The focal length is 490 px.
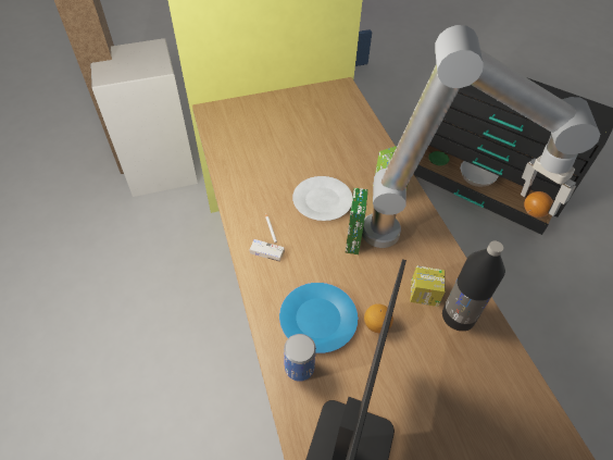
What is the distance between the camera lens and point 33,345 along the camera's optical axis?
6.254 feet

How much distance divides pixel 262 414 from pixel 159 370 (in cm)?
43.4

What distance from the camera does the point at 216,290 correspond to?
6.825 ft

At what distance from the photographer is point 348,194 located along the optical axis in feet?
5.12

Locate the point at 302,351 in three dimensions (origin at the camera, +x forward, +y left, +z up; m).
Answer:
(1.120, 0.009, -0.279)

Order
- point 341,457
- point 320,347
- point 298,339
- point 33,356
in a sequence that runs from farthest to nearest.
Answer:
point 33,356, point 320,347, point 298,339, point 341,457

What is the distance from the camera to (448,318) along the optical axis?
50.25 inches

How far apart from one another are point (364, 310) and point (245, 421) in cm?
74.0

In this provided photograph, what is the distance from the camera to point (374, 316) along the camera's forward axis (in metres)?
1.23

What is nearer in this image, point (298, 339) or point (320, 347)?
point (298, 339)

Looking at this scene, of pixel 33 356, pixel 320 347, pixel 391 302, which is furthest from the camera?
pixel 33 356

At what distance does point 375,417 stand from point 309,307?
0.32 meters

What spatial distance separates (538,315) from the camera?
204.3 cm

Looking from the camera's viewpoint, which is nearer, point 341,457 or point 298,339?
point 341,457

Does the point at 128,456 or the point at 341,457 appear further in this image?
the point at 128,456

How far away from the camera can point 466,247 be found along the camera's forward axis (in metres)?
2.25

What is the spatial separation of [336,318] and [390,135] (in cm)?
167.4

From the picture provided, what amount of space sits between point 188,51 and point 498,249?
4.037 ft

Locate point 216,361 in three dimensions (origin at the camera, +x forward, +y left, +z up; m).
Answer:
(1.884, 0.347, -0.508)

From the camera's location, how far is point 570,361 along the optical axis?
192.2cm

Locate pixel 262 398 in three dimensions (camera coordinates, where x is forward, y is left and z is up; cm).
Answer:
(180.1, 16.2, -62.0)

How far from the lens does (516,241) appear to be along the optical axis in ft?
7.48

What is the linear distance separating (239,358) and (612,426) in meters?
1.36
